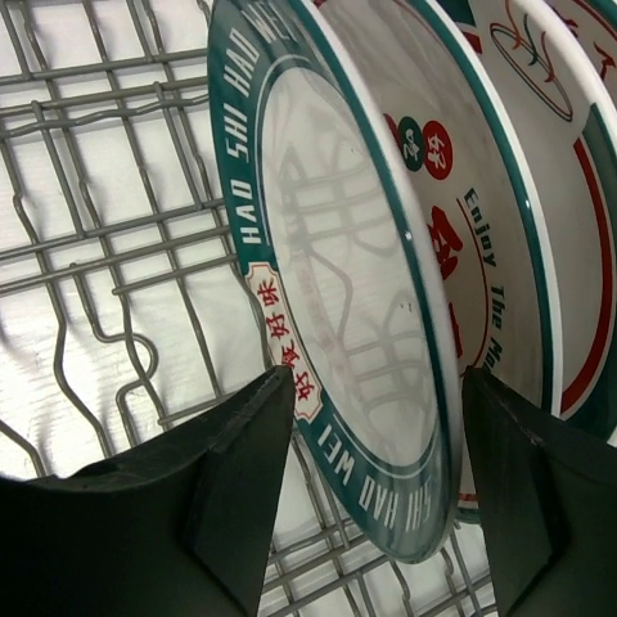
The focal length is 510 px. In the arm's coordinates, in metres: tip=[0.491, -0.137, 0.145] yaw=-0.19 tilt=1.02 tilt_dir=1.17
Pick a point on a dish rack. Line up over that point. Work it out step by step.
Dish rack: at (113, 328)
Spot straight below the gripper: (376, 377)
Error right in the picture ~ -0.093 m
Error up in the picture ~ 0.024 m
Picture right, in the arm's axes = (cos(yaw), sin(yaw)) = (cos(-0.19), sin(-0.19)) = (0.982, -0.189)
Picture up, in the arm's axes = (-sin(yaw), cos(yaw)) = (0.189, 0.982)
Move = error right * picture right + error up * picture up = -0.093 * (0.982, -0.189) + 0.024 * (0.189, 0.982) = (-0.087, 0.041) m
New position = tip + move = (0.491, -0.137) + (-0.087, 0.041) = (0.404, -0.096) m
Distance to move = sqrt((-0.087)**2 + 0.041**2) = 0.096 m
Lined up before the move (within 0.02 m)? 0.096 >= 0.02, so no
